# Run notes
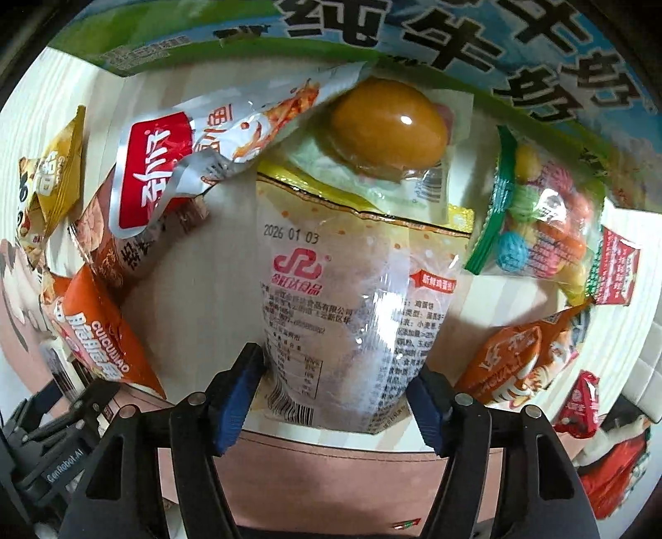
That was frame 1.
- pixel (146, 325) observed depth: 18.5cm
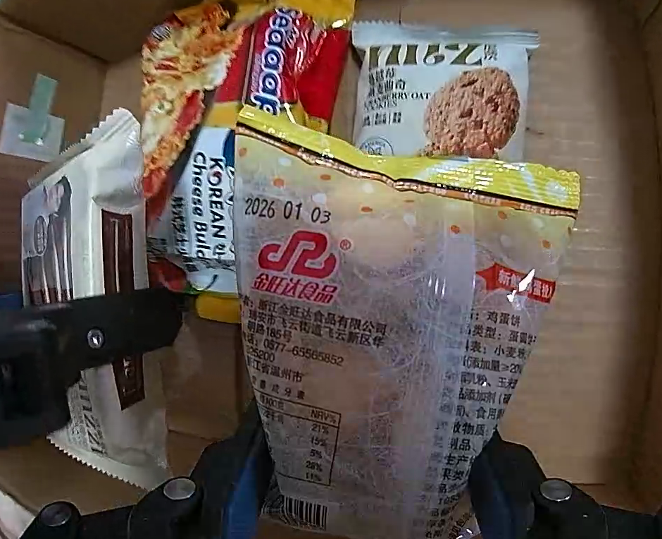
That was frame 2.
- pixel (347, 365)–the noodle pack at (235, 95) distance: 13.8cm
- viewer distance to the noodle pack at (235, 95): 17.8cm
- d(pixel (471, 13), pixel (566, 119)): 7.1cm
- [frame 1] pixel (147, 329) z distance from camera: 18.6cm
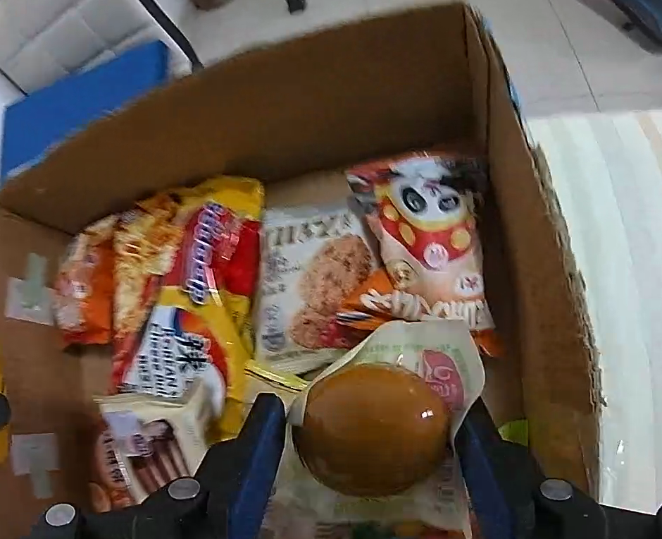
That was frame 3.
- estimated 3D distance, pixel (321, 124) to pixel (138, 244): 14.4cm
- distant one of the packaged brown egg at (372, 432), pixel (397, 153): pixel (397, 153)
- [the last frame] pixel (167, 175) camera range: 26.4cm
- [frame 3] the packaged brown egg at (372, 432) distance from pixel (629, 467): 18.5cm
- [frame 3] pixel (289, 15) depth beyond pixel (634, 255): 119.7cm
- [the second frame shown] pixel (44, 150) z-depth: 22.2cm
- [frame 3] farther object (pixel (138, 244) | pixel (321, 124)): pixel (138, 244)
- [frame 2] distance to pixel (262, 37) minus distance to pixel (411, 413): 8.6cm
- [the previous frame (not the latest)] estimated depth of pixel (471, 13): 18.1cm
